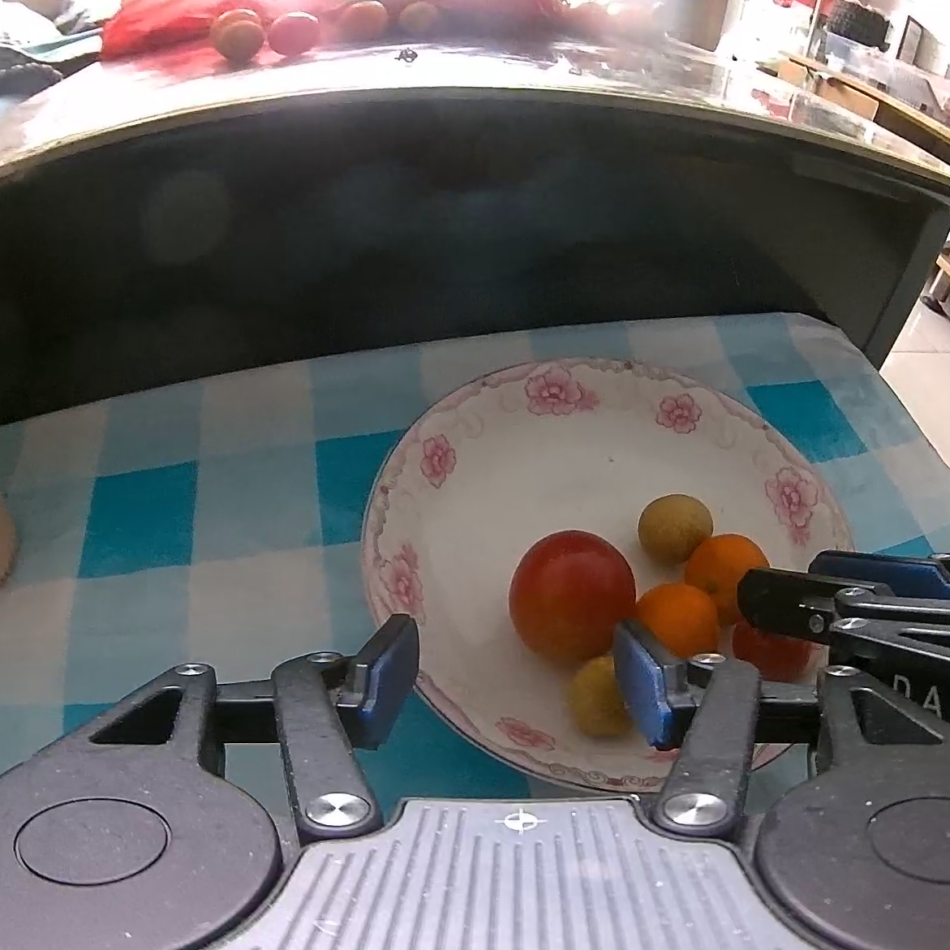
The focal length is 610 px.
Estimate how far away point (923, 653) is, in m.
0.10
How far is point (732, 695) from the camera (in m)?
0.09
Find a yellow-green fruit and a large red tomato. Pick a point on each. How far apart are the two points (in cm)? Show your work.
Yellow-green fruit: pixel (675, 527), depth ≈ 21.5 cm
Large red tomato: pixel (569, 604), depth ≈ 17.9 cm
Offset across the image ≈ 4.6 cm
Depth offset = 21.5 - 17.9 = 3.6 cm
Total distance = sqrt(offset across the image^2 + depth offset^2) = sqrt(4.6^2 + 3.6^2) = 5.8 cm
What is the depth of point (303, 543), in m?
0.23
